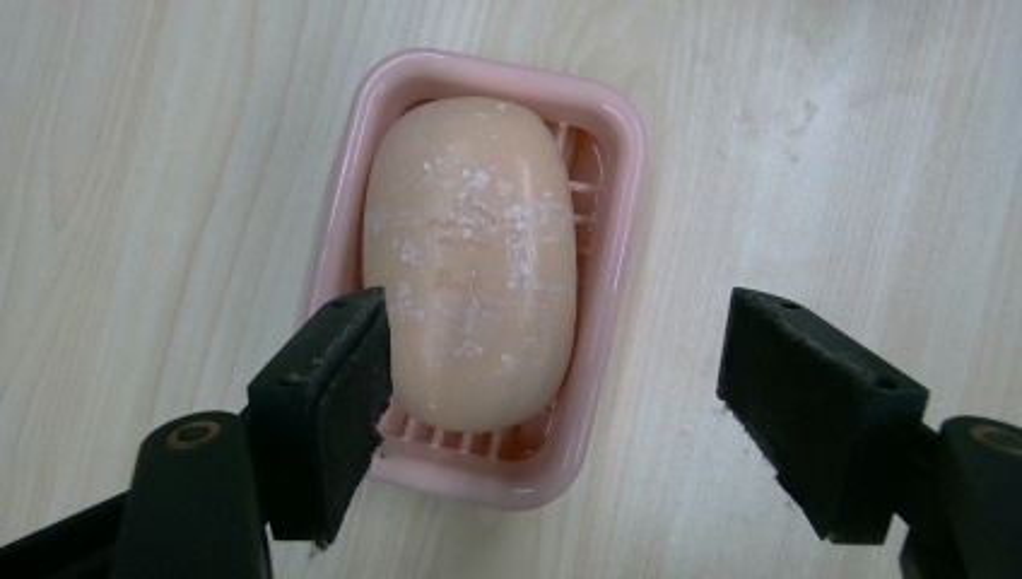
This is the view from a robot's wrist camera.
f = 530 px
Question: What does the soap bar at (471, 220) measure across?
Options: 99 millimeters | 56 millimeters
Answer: 56 millimeters

